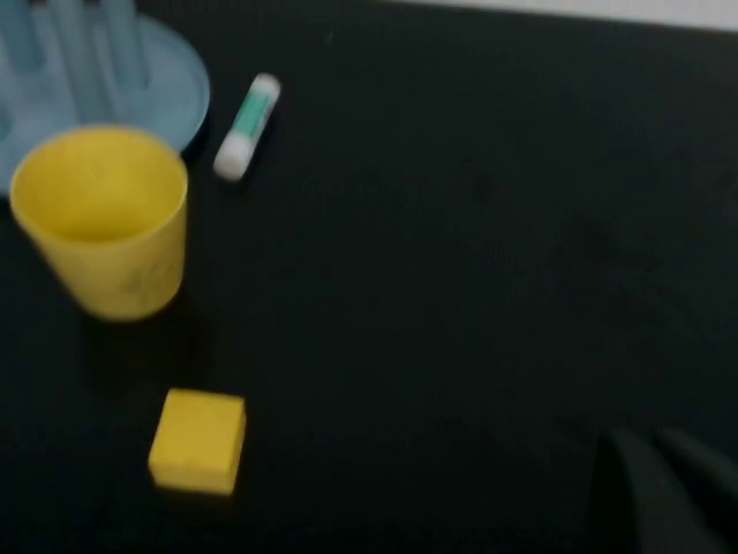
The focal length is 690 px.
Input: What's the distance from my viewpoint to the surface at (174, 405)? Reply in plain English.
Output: The depth of the surface at (174, 405) is 32.3 cm.
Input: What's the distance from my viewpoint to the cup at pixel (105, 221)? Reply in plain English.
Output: The depth of the cup at pixel (105, 221) is 39.1 cm.
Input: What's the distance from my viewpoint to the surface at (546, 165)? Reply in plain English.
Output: The depth of the surface at (546, 165) is 51.1 cm.
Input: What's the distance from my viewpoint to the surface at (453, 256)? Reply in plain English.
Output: The depth of the surface at (453, 256) is 44.8 cm.
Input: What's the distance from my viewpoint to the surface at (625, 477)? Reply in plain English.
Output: The depth of the surface at (625, 477) is 9.6 cm.
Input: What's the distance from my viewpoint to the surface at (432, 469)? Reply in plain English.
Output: The depth of the surface at (432, 469) is 35.8 cm.
